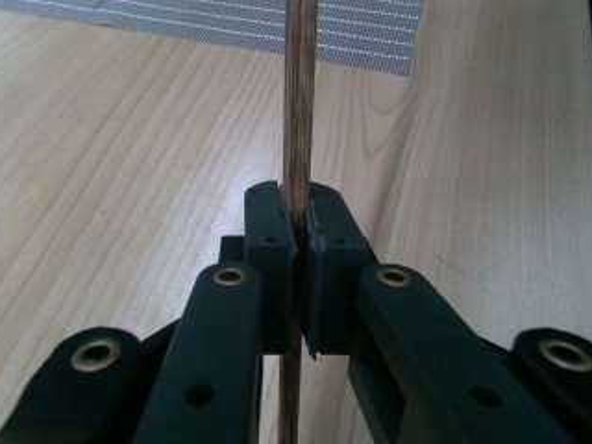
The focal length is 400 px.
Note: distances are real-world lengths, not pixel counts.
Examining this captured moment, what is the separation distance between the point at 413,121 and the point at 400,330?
15.4 centimetres

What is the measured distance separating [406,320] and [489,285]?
0.106 m

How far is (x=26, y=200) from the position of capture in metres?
0.173

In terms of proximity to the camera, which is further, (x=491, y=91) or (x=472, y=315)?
(x=491, y=91)

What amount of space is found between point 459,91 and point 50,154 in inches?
8.06

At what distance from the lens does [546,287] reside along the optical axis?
15.7cm

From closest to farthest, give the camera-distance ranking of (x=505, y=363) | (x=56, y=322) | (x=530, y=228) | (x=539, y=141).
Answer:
(x=505, y=363) → (x=56, y=322) → (x=530, y=228) → (x=539, y=141)

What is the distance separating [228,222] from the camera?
0.169 m

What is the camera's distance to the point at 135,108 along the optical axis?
201mm

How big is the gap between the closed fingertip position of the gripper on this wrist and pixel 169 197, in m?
0.086

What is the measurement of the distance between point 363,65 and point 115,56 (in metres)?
0.139

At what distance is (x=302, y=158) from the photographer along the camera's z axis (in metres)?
0.092

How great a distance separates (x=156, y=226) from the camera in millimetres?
167

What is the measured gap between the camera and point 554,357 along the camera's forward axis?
0.208 feet

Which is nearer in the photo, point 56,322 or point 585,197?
point 56,322

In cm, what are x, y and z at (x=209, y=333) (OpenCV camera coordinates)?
(-1.3, 1.7, 6.1)

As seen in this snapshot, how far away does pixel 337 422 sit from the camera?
13.3 centimetres

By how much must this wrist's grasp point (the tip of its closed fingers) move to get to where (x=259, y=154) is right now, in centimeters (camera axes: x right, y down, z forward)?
(-1.8, -3.4, 7.5)

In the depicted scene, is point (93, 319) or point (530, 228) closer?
point (93, 319)

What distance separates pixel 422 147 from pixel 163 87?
135 millimetres

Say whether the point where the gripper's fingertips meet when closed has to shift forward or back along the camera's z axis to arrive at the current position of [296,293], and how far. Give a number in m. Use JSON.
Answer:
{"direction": "back", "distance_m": 0.021}

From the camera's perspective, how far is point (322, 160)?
18.6 cm

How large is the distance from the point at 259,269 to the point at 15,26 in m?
0.263

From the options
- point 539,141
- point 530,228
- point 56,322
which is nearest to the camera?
point 56,322

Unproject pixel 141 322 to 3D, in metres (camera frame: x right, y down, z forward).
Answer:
(-0.058, 0.038, 0.147)

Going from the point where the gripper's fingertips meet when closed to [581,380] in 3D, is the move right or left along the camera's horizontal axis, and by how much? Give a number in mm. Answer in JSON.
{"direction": "right", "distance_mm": 39}

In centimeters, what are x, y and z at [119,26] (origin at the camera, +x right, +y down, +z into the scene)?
(-10.7, -11.8, 23.4)
